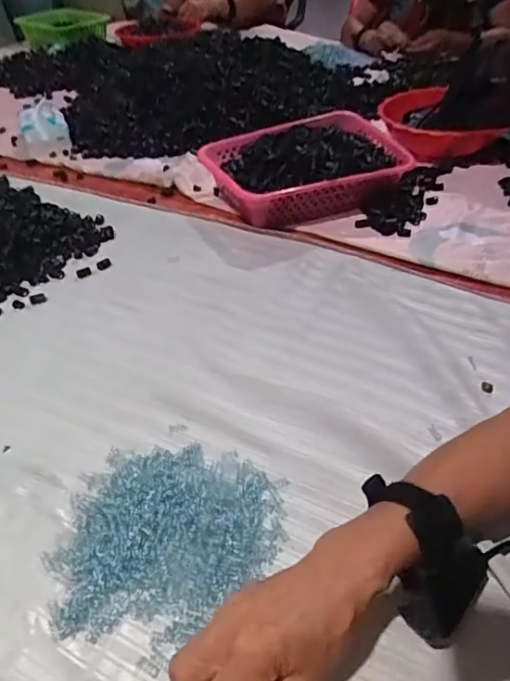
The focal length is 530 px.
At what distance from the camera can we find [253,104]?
1.074 meters

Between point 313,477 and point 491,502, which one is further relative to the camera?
point 313,477

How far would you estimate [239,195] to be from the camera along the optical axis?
30.51 inches

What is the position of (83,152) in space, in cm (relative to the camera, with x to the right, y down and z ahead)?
(-32.9, -36.1, 102.0)

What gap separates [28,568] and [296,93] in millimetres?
1122

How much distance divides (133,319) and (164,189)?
367 millimetres

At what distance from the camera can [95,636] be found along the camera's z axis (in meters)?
0.377

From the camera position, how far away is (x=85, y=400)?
1.798 feet

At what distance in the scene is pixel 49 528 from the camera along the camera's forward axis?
0.440 meters

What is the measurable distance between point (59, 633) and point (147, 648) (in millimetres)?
64

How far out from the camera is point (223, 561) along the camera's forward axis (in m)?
0.412

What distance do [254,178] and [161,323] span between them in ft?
1.041

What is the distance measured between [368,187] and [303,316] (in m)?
0.313

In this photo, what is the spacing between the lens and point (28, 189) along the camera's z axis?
90.6 cm

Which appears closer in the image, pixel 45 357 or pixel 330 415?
pixel 330 415

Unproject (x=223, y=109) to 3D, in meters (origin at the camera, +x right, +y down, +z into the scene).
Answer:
(-0.063, -0.452, 1.041)

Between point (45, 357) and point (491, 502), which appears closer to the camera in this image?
point (491, 502)

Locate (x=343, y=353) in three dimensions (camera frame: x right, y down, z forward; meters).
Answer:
(0.101, 0.014, 0.603)

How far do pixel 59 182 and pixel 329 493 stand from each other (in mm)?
761

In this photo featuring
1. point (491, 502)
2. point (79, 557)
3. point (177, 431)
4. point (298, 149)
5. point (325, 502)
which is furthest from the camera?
point (298, 149)

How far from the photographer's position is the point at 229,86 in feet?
3.515

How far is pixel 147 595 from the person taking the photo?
396 mm

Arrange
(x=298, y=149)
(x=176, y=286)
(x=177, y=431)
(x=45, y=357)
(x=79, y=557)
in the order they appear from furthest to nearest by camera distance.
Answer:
(x=298, y=149) > (x=176, y=286) > (x=45, y=357) > (x=177, y=431) > (x=79, y=557)
